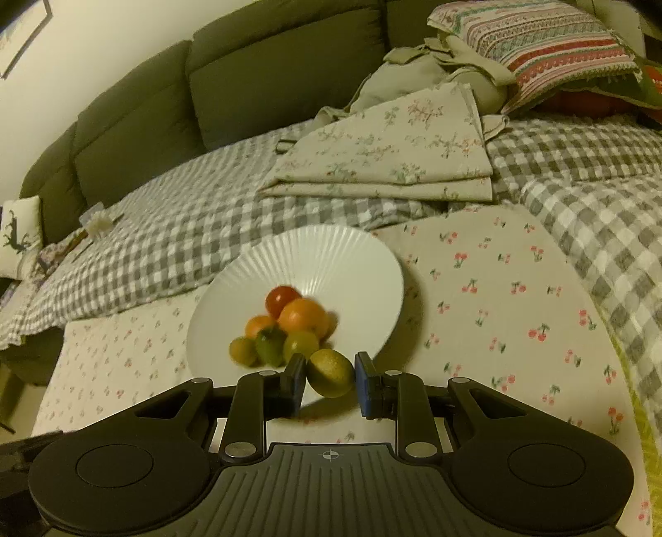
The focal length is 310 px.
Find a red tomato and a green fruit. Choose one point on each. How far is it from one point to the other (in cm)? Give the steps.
Red tomato: at (281, 295), depth ≈ 28.5 cm
Green fruit: at (329, 371), depth ≈ 12.9 cm
Difference in the image plane ≈ 5.4 cm
Depth difference = 28.5 − 12.9 = 15.6 cm
Total distance = √(difference in the image plane² + depth difference²) = √(5.4² + 15.6²) = 16.5 cm
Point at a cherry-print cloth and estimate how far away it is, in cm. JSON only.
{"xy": [497, 310], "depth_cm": 22.7}
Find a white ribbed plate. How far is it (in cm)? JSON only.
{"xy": [343, 267], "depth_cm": 30.5}
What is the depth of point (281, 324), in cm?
26.1
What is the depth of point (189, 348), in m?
0.270
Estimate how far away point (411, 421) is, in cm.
6.9
